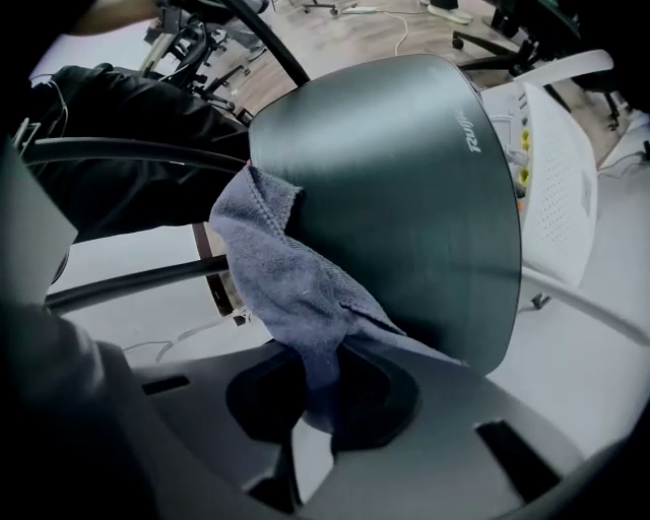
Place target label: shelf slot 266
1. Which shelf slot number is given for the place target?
Slot 266
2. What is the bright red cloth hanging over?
The cloth is blue-grey rather than red, and it hangs over the edge of a dark green panel.
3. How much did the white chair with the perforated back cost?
Can't tell from the photo.
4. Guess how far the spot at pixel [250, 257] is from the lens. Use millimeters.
About 93 millimetres
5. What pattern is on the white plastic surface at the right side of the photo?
It has rows of small holes.
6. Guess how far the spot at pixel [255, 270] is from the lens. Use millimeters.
About 91 millimetres
